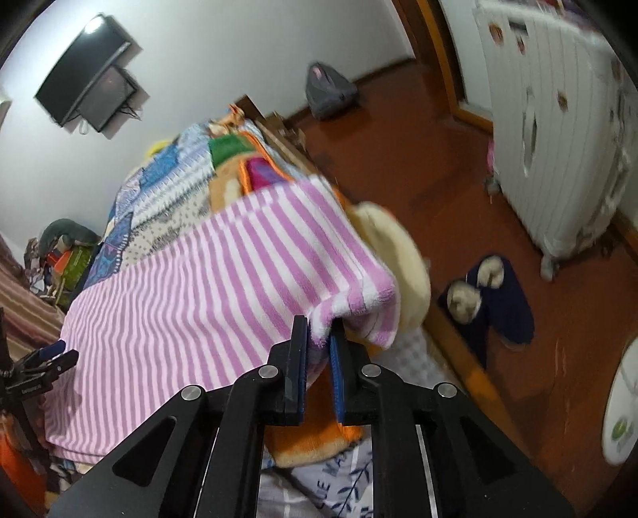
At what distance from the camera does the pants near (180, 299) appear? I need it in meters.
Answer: About 0.191 metres.
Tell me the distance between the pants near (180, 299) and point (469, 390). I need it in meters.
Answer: 0.292 metres
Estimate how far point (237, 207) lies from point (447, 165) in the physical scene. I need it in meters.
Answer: Around 0.855 metres, point to point.
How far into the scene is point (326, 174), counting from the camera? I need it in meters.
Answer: It's roughly 1.065 metres from the lens.
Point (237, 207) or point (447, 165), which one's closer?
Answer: Point (237, 207), it seems.
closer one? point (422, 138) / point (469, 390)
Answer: Point (469, 390) is closer.
